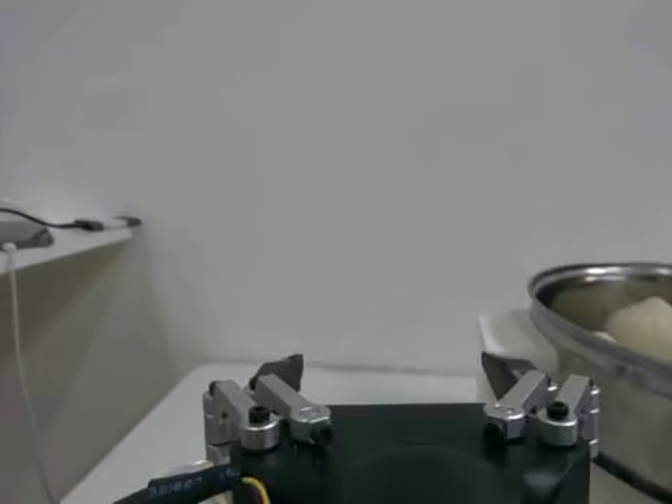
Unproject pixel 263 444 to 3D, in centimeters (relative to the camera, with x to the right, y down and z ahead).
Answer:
(-2.4, 6.3, 14.9)

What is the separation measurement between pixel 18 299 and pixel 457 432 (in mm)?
810

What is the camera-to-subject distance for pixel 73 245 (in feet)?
1.882

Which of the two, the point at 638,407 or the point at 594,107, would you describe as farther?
the point at 594,107

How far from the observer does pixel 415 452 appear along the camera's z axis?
0.143m

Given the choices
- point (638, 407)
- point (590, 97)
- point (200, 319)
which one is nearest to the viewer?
point (638, 407)

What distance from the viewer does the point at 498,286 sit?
63.3 cm

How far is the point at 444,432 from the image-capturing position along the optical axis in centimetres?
15.4

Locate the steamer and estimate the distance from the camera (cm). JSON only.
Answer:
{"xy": [668, 296], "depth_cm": 40.7}

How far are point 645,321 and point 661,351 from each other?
0.027 m

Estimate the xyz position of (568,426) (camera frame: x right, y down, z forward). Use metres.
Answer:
(0.077, 0.057, 0.142)

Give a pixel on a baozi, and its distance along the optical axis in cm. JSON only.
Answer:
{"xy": [654, 329], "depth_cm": 35.5}

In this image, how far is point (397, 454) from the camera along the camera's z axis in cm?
14.3

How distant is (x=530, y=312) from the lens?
322 millimetres

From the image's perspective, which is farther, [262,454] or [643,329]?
[643,329]

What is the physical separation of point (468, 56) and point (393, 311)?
1.190 feet

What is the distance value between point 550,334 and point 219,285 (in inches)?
20.63

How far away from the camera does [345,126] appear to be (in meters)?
0.622

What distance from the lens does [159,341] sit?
0.733 meters
